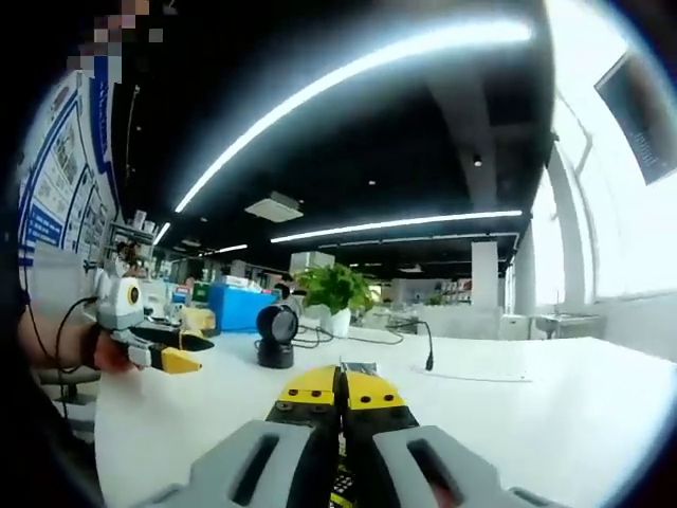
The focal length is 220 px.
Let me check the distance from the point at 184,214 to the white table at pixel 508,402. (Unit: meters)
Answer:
6.50 metres
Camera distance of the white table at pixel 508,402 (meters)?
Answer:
0.24 metres
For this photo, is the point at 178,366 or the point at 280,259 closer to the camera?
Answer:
the point at 178,366
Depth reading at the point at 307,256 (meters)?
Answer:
5.59 metres
